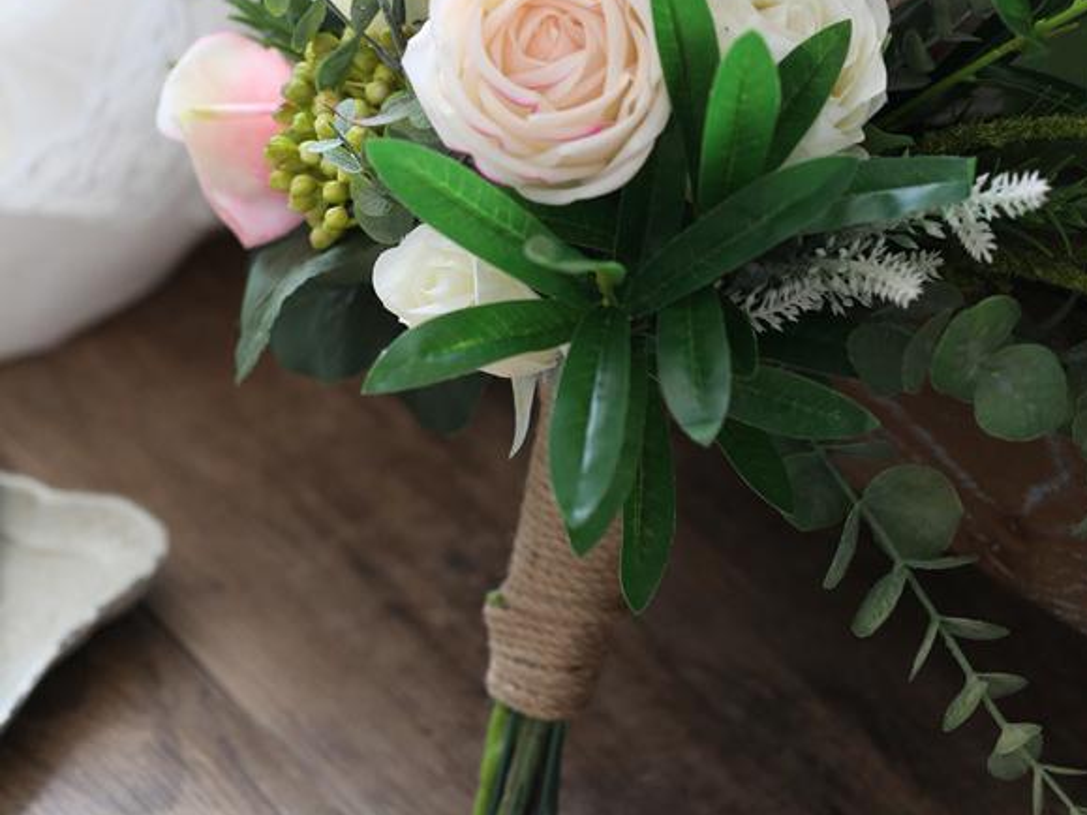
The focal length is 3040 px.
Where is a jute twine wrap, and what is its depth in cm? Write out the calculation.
Pixel: (549, 603)
Endpoints: (545, 716), (552, 378)
Size in pixels = √((552 − 545)² + (716 − 378)²) = 338 px
Physical size ≈ 10.7 cm
Distance = focal length × physical size ÷ size in pixels = 3040 × 10.7 ÷ 338 = 96.2 cm
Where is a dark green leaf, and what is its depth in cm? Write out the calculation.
Pixel: (738, 230)
Endpoints: (626, 301), (855, 162)
Size in pixels = √((855 − 626)² + (301 − 162)²) = 268 px
Physical size ≈ 6.9 cm
Distance = focal length × physical size ÷ size in pixels = 3040 × 6.9 ÷ 268 = 78.3 cm
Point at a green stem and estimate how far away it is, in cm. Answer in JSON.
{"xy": [945, 633], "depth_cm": 84.8}
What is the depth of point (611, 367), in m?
0.79
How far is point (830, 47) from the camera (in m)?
0.79
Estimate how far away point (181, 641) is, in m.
1.08
